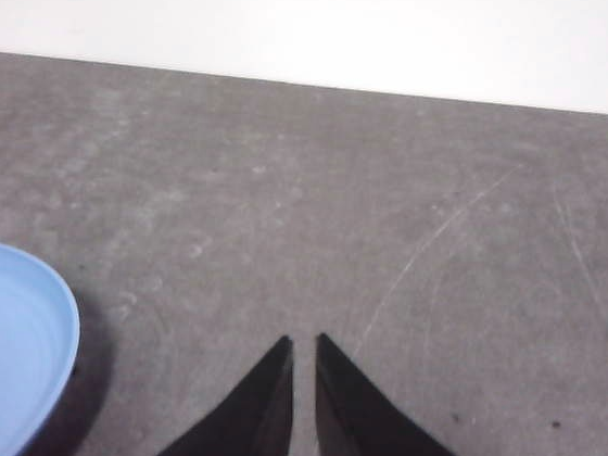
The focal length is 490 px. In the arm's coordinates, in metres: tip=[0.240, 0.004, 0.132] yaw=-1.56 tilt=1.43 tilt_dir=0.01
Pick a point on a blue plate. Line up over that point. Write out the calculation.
Blue plate: pixel (12, 312)
Spot straight below the gripper: below the picture
Gap right in the picture ≈ -0.157 m
Gap up in the picture ≈ 0.124 m
Picture right, in the arm's axes = (cos(yaw), sin(yaw)) = (cos(-1.56), sin(-1.56)) = (0.011, -1.000)
Picture up, in the arm's axes = (-sin(yaw), cos(yaw)) = (1.000, 0.011)
Move = gap right · picture right + gap up · picture up = -0.157 · (0.011, -1.000) + 0.124 · (1.000, 0.011) = (0.122, 0.158) m
Target = tip + move = (0.240, 0.004) + (0.122, 0.158) = (0.362, 0.162) m
Length of the move = √(0.122² + 0.158²) = 0.200 m
Already lined up (within 0.02 m)? 0.200 ≥ 0.02, so no
